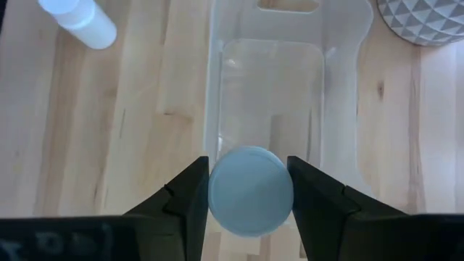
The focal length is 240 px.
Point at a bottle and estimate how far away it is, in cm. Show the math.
Pixel: (249, 190)
Endpoints: (251, 146), (251, 237)
Apparent size = 237 − 146 = 91 px
True size ≈ 3.6 cm
Depth = focal length × true size ÷ apparent size = 240 × 3.6 ÷ 91 = 9.5 cm
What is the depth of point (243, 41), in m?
0.276
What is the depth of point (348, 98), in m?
0.275
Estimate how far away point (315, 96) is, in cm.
27.3
